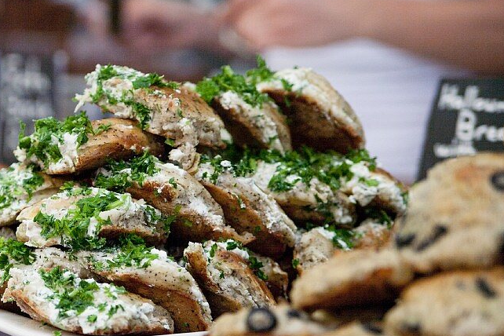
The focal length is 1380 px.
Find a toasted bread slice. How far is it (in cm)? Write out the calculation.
Pixel: (85, 304)
Edge pixels: (7, 285), (173, 326)
Apparent span = sqrt((173 - 7)^2 + (326 - 285)^2) = 171 px
Real span: about 12.5 cm
Distance = focal length * real span / apparent span = 1380 * 12.5 / 171 = 100.9 cm
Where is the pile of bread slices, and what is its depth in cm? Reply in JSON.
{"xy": [169, 202], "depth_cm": 103.9}
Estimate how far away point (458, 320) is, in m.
0.787
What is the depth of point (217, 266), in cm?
102.7
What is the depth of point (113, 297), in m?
1.000
